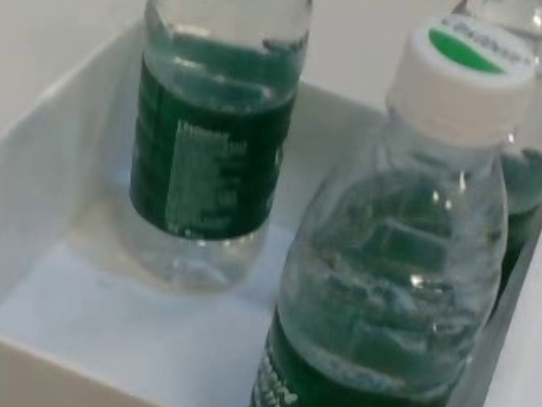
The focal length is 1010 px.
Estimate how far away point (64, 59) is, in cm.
54.4
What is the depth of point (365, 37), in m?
0.631
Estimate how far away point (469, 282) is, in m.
0.267
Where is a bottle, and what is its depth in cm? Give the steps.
Location: (390, 275)
Endpoints: (311, 204), (496, 282)
Size in the image = √((496 - 311)² + (282 - 204)²) = 201 px
Real size ≈ 5.5 cm
Depth = focal length × real size / size in the image = 1010 × 5.5 / 201 = 27.6 cm
